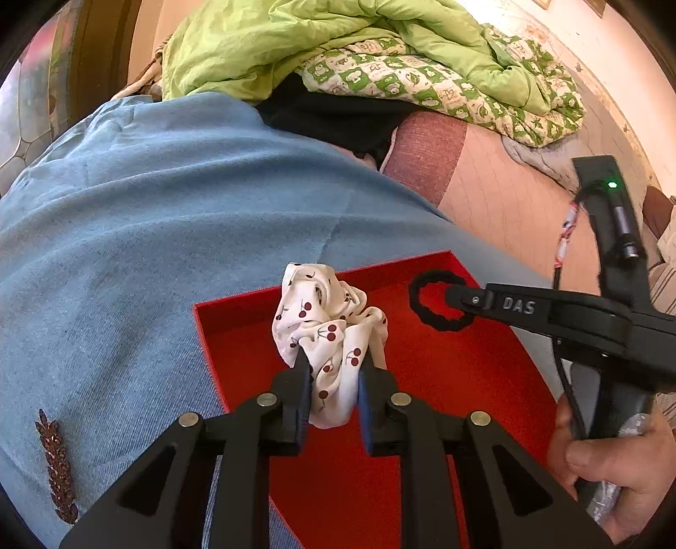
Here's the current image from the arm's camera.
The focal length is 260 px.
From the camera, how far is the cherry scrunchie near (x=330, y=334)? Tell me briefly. 4 inches or so.
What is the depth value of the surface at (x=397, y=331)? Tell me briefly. The camera is 8 inches from the surface at (x=397, y=331).
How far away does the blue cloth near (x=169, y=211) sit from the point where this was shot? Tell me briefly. Looks like 7 inches.
